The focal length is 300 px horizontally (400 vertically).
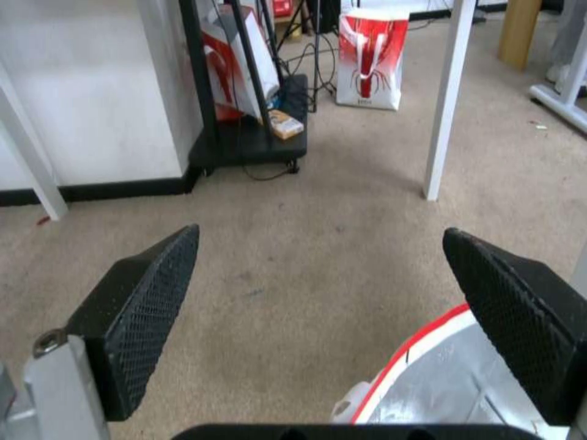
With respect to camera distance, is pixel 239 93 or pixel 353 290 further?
pixel 239 93

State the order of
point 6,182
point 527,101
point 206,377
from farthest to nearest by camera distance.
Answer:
point 527,101 > point 6,182 > point 206,377

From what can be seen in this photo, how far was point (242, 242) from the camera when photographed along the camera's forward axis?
0.813 metres

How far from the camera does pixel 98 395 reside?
69 mm

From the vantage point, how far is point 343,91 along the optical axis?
1.362 metres

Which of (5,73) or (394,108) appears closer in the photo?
(5,73)

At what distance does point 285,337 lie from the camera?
24.09 inches

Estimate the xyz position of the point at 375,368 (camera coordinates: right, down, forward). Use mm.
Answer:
(148, 202, 548)

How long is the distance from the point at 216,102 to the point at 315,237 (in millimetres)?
638

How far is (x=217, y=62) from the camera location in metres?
1.003

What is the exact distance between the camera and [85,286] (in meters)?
0.751

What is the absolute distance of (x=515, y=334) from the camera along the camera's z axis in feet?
0.275

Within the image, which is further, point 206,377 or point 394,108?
point 394,108

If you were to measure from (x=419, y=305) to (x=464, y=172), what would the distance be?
50.0 cm

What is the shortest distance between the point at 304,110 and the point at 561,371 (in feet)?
3.819

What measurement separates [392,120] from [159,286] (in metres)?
1.297

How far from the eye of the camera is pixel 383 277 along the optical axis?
0.698m

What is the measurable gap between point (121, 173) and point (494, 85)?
1.650 metres

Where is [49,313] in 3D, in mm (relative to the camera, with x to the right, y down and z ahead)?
(-591, 163, 702)

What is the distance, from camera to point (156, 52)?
2.725 feet

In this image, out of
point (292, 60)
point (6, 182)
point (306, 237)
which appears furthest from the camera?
point (292, 60)

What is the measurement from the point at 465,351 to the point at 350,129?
1.027 meters

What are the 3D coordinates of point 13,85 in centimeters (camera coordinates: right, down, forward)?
(-81.5, -30.0, 84.1)
